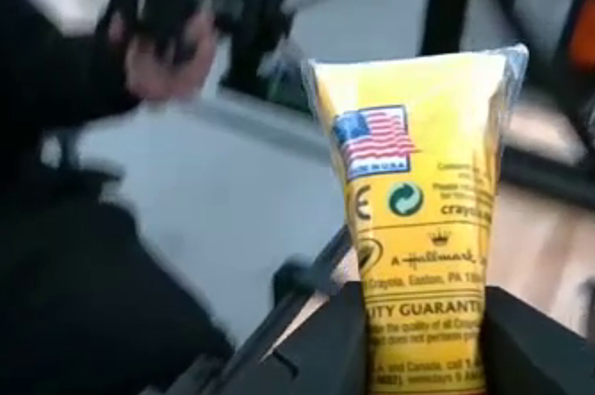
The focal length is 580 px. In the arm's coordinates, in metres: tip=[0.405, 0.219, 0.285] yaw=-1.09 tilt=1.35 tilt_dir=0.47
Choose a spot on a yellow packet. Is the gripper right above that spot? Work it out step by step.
Yellow packet: at (412, 112)
Where the gripper would land: (416, 304)
Gap right in the picture ≈ -0.004 m
Gap up in the picture ≈ 0.011 m
Picture right, in the arm's axes = (cos(yaw), sin(yaw)) = (cos(-1.09), sin(-1.09)) = (0.462, -0.887)
Picture up, in the arm's axes = (-sin(yaw), cos(yaw)) = (0.887, 0.462)
Move = gap right · picture right + gap up · picture up = -0.004 · (0.462, -0.887) + 0.011 · (0.887, 0.462) = (0.008, 0.009) m
Goal = tip + move = (0.405, 0.219) + (0.008, 0.009) = (0.413, 0.228) m
Distance to move = √(0.008² + 0.009²) = 0.012 m
Lined up (within 0.02 m)? 0.012 < 0.02, so yes
